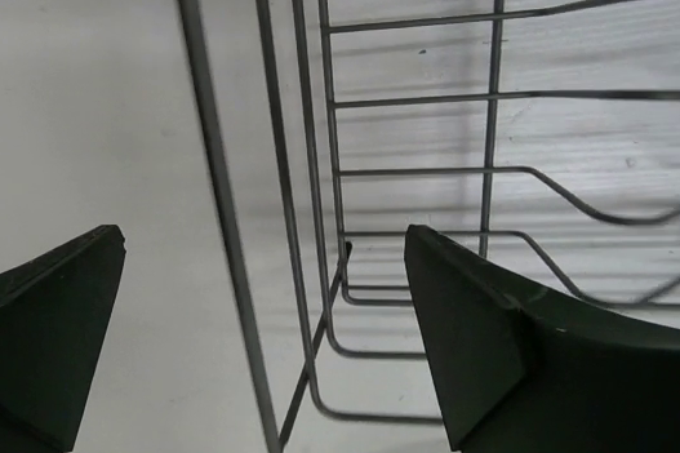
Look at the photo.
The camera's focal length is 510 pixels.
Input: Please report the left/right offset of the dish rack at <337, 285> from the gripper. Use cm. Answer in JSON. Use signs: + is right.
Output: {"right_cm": 3.7}
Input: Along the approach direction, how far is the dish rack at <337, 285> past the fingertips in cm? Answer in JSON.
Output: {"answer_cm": 4.5}
